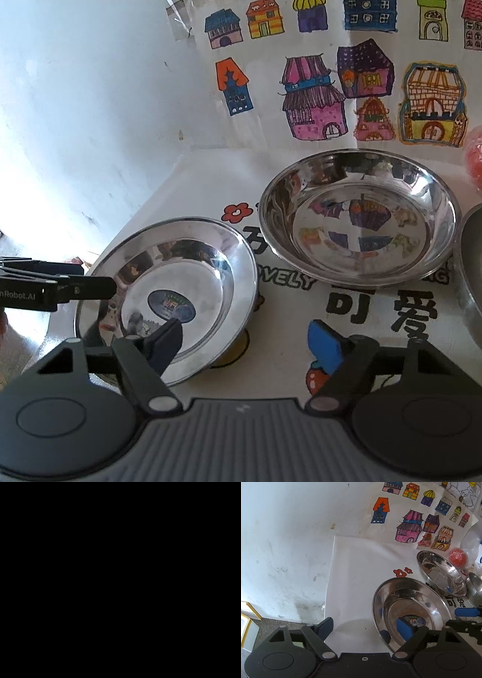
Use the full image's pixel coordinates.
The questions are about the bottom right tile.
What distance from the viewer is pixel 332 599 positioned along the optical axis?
0.191m

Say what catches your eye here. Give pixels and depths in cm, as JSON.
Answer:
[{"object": "scuffed white wall", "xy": [281, 533], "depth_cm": 29.8}, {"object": "table", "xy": [357, 575], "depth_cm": 23.8}]

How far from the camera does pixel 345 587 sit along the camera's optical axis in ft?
0.699

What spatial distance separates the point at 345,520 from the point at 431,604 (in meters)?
0.285

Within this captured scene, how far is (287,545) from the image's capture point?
1.083ft

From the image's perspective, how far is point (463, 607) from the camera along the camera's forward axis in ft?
0.754

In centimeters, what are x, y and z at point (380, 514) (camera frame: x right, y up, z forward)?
(4.9, 17.6, 29.4)

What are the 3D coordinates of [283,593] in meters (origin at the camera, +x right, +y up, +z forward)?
(-0.366, -0.057, 0.495)

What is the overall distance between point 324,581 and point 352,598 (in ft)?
0.968

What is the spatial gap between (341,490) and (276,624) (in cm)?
88.8

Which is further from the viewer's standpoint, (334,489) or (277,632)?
(334,489)

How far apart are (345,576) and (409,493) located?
267mm

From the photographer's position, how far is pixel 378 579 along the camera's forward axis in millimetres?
240

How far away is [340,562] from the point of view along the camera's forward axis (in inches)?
10.12

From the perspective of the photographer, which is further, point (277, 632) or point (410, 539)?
point (410, 539)

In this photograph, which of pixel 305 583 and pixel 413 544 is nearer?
pixel 413 544

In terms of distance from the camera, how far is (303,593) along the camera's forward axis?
0.504 metres

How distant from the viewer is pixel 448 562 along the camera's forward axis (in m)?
0.306
